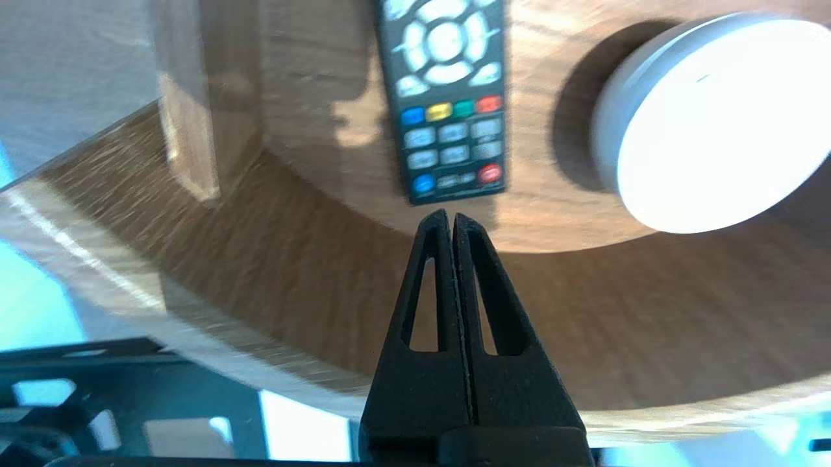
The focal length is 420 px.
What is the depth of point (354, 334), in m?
0.148
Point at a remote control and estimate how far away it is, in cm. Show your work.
Pixel: (439, 34)
Edge pixels: (389, 102), (504, 101)
Size in the image = √((504 - 389)² + (102 - 101)²) = 115 px
Physical size ≈ 4.7 cm
Distance = focal length × physical size / size in the image = 420 × 4.7 / 115 = 17.2 cm
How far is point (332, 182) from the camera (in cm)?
20.6
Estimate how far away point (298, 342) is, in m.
0.130
